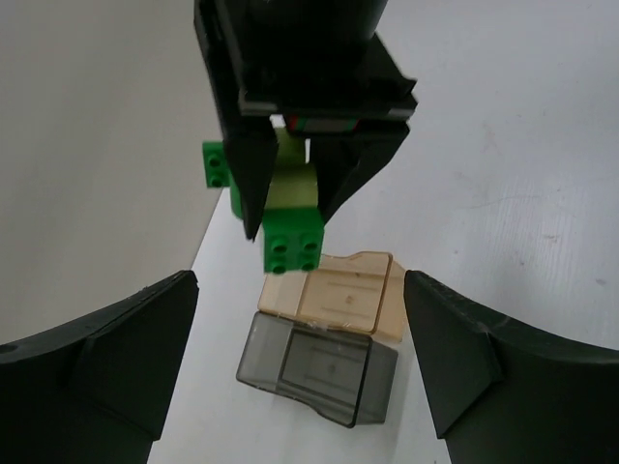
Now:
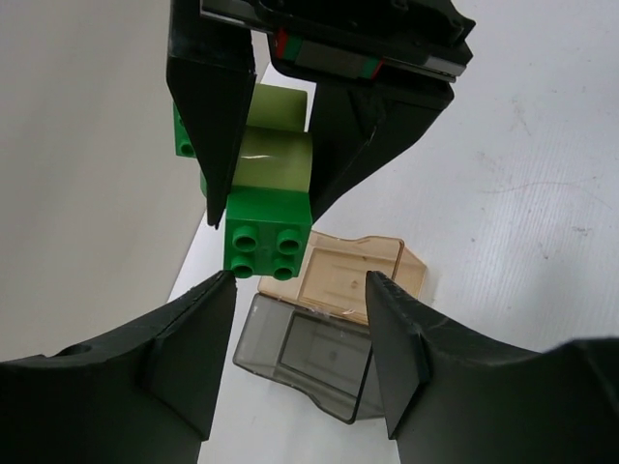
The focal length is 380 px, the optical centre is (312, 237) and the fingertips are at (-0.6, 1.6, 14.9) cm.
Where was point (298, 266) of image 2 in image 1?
[317, 262]
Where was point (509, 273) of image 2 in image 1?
[490, 279]
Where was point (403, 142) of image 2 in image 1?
[380, 164]
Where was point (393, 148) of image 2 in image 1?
[373, 168]
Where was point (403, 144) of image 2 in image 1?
[380, 165]
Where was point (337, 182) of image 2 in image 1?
[337, 196]
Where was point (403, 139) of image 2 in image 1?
[380, 162]
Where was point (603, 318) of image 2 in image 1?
[576, 315]
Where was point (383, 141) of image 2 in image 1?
[366, 164]
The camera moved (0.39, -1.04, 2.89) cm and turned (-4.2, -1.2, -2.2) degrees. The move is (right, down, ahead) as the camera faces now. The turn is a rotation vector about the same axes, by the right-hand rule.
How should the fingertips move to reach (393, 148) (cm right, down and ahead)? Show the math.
In image 1: (373, 168)
Lens distortion: small
Corrected for the turn = (373, 168) rotated by (4.2, 1.2, 2.2) degrees = (385, 141)
Shift in x = 385 − 393 = -8 px, too small to triangulate
Depth by eye ≈ 13.5 cm
Right of the camera = (x − centre x) × depth / focal length = (393 − 312) × 13.5 / 380 = 2.9 cm
Down from the camera = (y − centre y) × depth / focal length = (148 − 237) × 13.5 / 380 = -3.2 cm
Offset = (right, down, depth) − fingertips = (2.9, -3.2, 13.5) − (-0.6, 1.6, 14.9) = (3.5, -4.8, -1.4) cm
Between the fingers? no
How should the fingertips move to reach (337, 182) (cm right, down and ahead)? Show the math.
In image 1: (337, 196)
Lens distortion: small
Corrected for the turn = (337, 196) rotated by (4.2, 1.2, 2.2) degrees = (347, 169)
Shift in y = 169 − 182 = -13 px
Pixels from centre = 169 − 237 = -68 px
Depth = (focal length × move down − pixels from centre × move ahead) / shift = (380 × (-1.04) − (-68) × 2.89) / (-13) = (-395.2 − (-196.52)) / (-13) = -198.68 / (-13) = 15.3 cm
Right of the camera = (x − centre x) × depth / focal length = (337 − 312) × 15.3 / 380 = 1.0 cm
Down from the camera = (y − centre y) × depth / focal length = (182 − 237) × 15.3 / 380 = -2.2 cm
Offset = (right, down, depth) − fingertips = (1.0, -2.2, 15.3) − (-0.6, 1.6, 14.9) = (1.6, -3.8, 0.4) cm
Between the fingers? no
